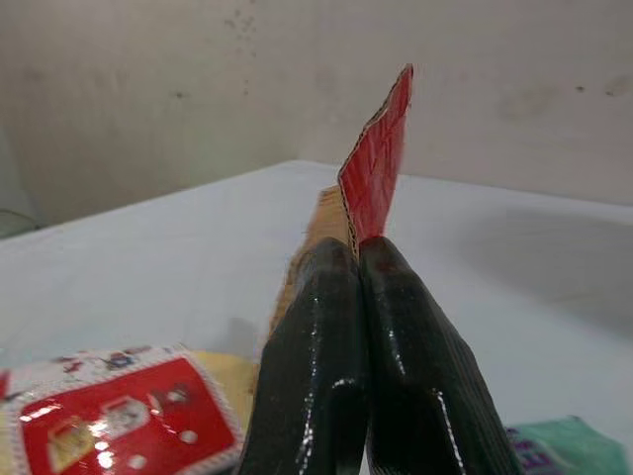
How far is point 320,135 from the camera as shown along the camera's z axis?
0.83 metres

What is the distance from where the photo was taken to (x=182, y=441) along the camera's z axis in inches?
6.77

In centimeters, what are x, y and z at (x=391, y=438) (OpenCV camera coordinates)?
(1.2, 3.2, 6.1)

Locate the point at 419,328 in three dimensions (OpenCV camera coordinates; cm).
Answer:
(1.6, 1.5, 6.2)

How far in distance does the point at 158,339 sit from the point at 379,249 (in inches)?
9.24

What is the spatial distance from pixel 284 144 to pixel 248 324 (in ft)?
2.06

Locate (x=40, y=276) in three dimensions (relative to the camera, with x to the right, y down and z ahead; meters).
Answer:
(-0.247, 0.040, 0.360)

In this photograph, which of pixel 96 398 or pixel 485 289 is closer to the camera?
pixel 96 398

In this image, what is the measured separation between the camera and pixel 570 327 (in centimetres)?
29.7

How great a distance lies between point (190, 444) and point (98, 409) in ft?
0.17

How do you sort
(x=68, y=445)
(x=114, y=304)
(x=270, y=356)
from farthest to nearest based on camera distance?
(x=114, y=304), (x=68, y=445), (x=270, y=356)

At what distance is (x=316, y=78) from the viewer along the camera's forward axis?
80.9 centimetres

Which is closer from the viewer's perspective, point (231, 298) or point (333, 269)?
point (333, 269)

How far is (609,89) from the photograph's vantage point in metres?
0.58

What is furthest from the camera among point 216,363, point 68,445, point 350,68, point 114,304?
point 350,68

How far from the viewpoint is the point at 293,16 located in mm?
799

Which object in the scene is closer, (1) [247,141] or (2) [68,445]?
(2) [68,445]

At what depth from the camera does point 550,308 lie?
0.32 metres

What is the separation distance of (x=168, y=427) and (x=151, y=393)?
2.5cm

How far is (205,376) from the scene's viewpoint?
0.676ft

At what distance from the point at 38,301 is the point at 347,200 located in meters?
0.32

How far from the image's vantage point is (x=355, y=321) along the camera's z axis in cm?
6.4

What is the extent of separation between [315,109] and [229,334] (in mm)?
634
